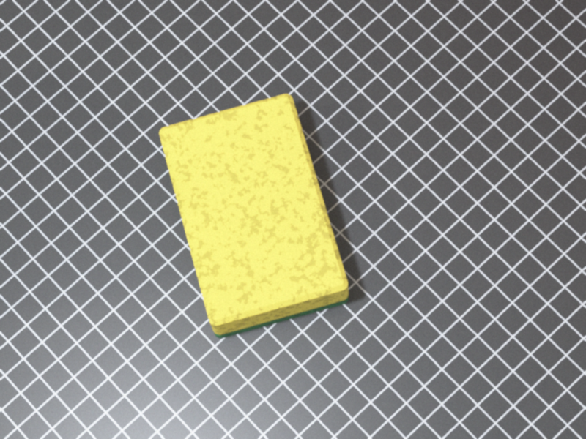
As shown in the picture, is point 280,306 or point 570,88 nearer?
point 280,306

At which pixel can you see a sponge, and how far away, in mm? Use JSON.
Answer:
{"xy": [254, 216], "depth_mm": 666}

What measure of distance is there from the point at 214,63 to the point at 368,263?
0.12 metres

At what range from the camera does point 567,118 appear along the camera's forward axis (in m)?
0.70

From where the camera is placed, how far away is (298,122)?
0.68m

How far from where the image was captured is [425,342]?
673 mm

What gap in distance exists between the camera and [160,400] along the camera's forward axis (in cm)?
67.1

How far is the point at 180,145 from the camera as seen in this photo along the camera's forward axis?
678 millimetres

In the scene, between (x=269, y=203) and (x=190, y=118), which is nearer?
(x=269, y=203)

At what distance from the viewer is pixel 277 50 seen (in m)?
0.72

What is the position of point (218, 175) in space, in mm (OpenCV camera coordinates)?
(-33, -19, 673)

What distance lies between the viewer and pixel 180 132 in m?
0.68

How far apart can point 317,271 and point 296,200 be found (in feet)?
0.11

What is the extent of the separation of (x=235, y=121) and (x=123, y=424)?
0.472 ft

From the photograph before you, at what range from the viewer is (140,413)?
26.35 inches

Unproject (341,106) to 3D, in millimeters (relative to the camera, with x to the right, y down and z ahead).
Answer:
(23, -53, 710)

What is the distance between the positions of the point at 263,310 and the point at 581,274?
14.6cm

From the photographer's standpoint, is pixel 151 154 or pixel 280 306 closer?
pixel 280 306
